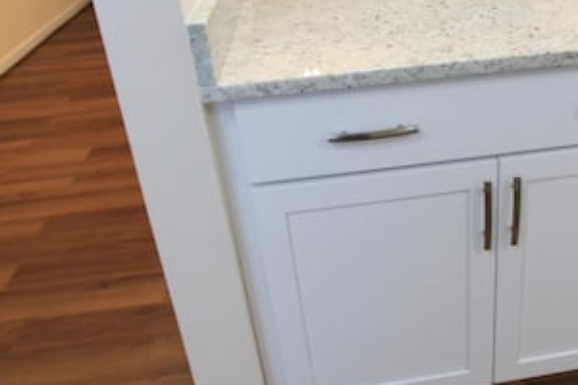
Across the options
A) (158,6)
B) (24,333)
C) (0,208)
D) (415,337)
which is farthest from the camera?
(0,208)

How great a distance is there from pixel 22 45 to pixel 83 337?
3.08 metres

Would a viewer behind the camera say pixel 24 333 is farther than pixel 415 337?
Yes

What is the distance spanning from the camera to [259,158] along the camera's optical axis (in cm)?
107

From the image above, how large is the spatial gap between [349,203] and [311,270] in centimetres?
16

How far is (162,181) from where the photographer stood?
1.07 metres

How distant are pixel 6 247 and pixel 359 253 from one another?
5.23 ft

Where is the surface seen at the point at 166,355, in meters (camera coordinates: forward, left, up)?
(1.78, 0.30, -0.41)

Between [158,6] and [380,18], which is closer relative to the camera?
[158,6]

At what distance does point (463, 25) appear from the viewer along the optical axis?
3.63 feet

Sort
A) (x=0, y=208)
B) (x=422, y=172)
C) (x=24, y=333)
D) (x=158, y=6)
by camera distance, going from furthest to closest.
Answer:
(x=0, y=208), (x=24, y=333), (x=422, y=172), (x=158, y=6)

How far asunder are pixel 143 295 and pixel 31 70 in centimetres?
265

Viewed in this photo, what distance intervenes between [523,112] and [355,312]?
0.51 meters

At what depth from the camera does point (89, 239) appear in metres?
2.32

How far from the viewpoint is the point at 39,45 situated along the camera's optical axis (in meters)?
4.62

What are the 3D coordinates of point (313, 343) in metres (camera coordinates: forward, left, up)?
(1.29, -0.06, -0.29)

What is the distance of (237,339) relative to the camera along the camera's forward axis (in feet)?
4.13

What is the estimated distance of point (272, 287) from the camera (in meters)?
1.22

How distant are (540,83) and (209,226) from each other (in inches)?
24.2

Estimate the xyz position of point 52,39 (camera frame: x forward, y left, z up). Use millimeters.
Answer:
(4764, 1655, 1122)

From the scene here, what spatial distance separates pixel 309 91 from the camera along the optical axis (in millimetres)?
987

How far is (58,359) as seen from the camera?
1.85 meters

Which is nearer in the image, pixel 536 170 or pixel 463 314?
pixel 536 170
